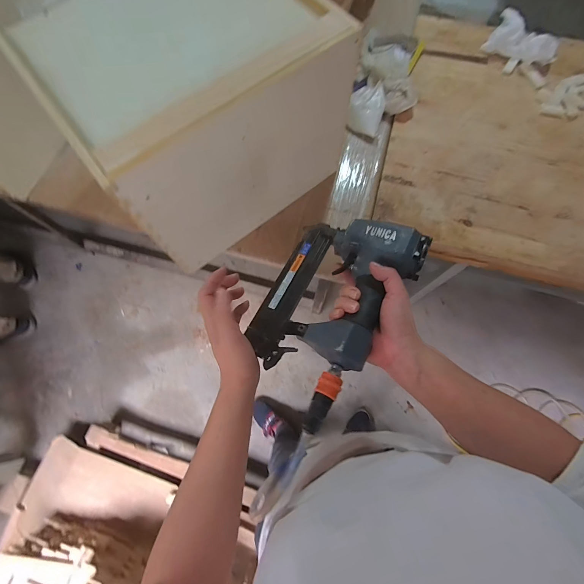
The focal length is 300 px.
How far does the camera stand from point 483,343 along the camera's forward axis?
1.29m

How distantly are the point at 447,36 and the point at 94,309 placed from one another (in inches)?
64.02

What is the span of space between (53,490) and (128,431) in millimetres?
275

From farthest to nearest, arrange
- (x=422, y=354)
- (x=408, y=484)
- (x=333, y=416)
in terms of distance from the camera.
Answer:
1. (x=333, y=416)
2. (x=422, y=354)
3. (x=408, y=484)

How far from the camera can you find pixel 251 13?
0.37 m

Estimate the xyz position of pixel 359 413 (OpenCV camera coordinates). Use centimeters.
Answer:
(28.2, 50.9, 123.5)

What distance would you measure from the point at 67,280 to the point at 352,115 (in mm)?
1471

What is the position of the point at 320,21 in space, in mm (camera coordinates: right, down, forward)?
(39, -363, 397)

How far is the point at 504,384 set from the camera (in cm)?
127.5

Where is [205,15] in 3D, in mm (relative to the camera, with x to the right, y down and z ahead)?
(-106, -341, 364)

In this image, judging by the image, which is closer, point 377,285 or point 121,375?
point 377,285

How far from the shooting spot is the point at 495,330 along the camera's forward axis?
4.205 feet

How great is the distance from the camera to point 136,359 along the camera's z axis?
4.320 ft

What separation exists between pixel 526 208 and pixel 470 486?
0.61m

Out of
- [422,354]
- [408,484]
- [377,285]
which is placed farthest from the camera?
[377,285]

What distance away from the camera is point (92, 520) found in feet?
3.27

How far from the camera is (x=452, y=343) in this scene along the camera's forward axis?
1296 millimetres

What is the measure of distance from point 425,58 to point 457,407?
816 millimetres

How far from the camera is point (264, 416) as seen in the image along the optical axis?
1.22 metres

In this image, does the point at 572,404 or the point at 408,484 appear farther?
the point at 572,404

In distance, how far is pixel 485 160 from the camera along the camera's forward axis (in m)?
0.64

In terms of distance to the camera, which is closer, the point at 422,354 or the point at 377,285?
the point at 422,354

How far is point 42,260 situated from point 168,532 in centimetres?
165.5
